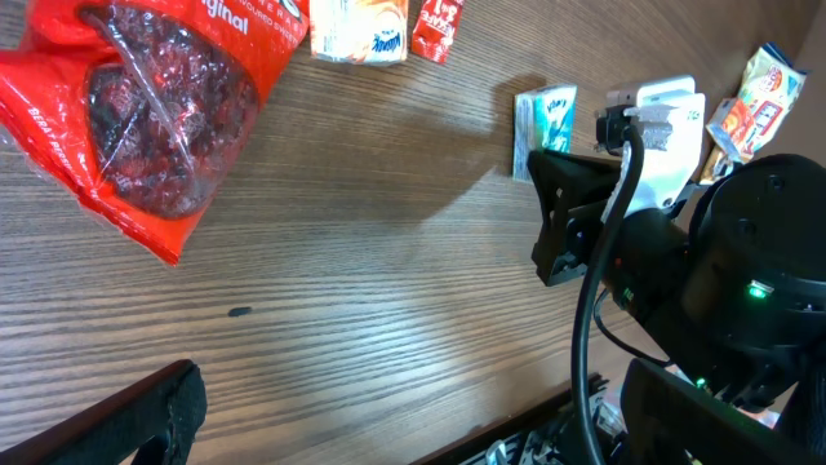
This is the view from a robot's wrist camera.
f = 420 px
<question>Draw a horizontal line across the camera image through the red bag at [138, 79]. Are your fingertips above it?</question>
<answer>No</answer>
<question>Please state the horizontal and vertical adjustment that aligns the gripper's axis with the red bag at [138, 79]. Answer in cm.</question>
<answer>9.0cm to the left / 5.8cm up</answer>
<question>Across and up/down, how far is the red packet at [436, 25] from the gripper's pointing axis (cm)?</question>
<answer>1.5cm to the right / 7.5cm up</answer>
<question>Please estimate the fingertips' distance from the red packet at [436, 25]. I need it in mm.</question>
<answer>Approximately 232mm</answer>
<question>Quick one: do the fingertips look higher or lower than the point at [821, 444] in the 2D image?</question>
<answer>Higher</answer>
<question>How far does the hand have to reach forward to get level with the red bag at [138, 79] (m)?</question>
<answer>Approximately 0.075m</answer>
